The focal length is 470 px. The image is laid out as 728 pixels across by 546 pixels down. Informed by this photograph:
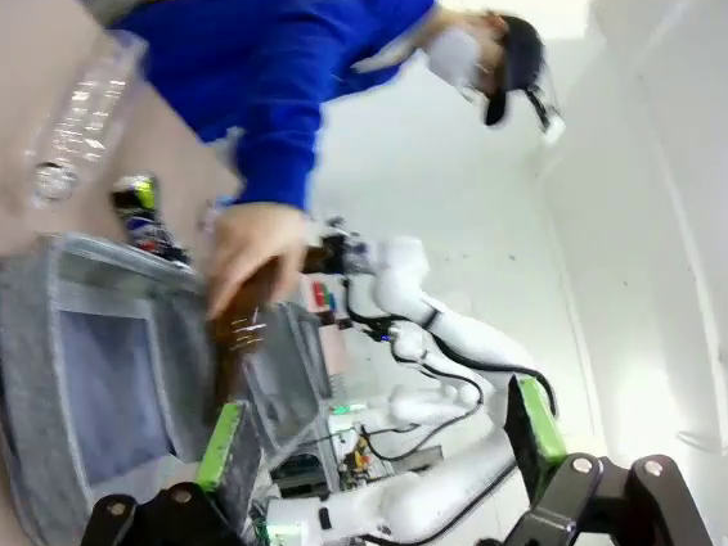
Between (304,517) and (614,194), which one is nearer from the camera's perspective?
(304,517)

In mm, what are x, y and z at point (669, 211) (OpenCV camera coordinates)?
(1552, -317, 2006)

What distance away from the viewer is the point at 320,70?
20.49 inches

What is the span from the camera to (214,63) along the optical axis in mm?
678

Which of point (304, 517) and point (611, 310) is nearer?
point (304, 517)

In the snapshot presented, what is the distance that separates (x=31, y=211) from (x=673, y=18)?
2.295 m

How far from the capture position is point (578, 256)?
10.419 ft

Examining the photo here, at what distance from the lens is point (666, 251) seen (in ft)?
6.885

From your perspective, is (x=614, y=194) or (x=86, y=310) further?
(x=614, y=194)

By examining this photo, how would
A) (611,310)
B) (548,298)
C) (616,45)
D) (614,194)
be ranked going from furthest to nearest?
(548,298), (611,310), (614,194), (616,45)

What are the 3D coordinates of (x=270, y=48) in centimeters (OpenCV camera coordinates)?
(-11.4, -27.6, 52.0)

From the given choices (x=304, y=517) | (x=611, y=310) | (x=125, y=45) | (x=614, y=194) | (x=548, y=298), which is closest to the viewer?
(x=125, y=45)

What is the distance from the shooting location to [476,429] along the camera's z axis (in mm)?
3260

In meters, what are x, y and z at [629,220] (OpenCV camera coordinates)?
(1.540, -0.309, 2.397)

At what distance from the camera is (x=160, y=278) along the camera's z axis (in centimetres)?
43.9

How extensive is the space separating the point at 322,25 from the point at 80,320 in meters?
0.457

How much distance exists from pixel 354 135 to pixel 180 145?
95.69 inches

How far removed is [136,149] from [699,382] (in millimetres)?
2619

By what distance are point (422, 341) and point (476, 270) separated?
1.571m

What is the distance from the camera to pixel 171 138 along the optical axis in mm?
679

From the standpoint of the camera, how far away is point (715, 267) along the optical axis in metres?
1.735

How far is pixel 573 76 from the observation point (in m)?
2.483

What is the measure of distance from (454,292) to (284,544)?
2.868 m
